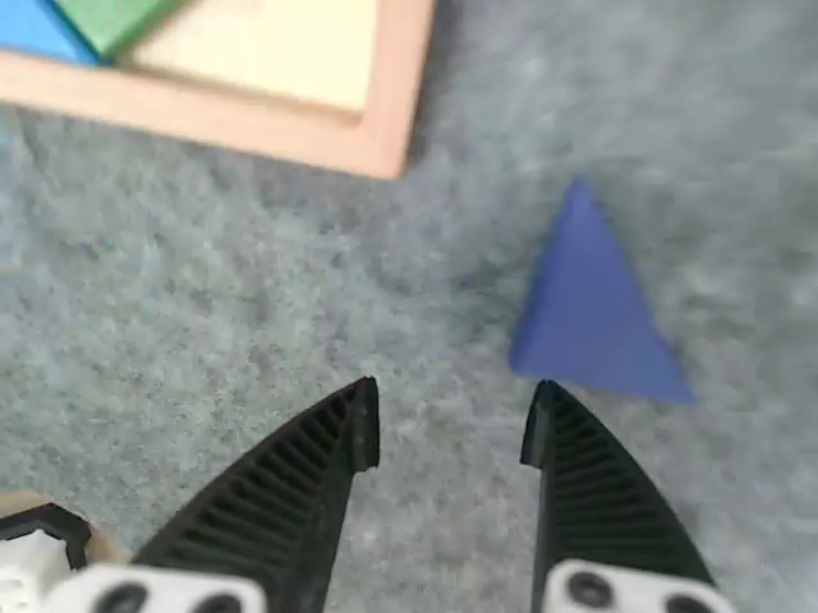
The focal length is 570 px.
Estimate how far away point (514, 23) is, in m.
0.118
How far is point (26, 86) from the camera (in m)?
0.126
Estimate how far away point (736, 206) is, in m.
0.132
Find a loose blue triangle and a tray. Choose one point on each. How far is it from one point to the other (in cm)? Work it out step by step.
Loose blue triangle: at (589, 300), depth: about 13.9 cm
Tray: at (384, 128), depth: about 12.3 cm
Difference in the image plane: about 6.1 cm
Depth difference = 13.9 - 12.3 = 1.6 cm
Total distance = sqrt(difference in the image plane^2 + depth difference^2) = sqrt(6.1^2 + 1.6^2) = 6.3 cm
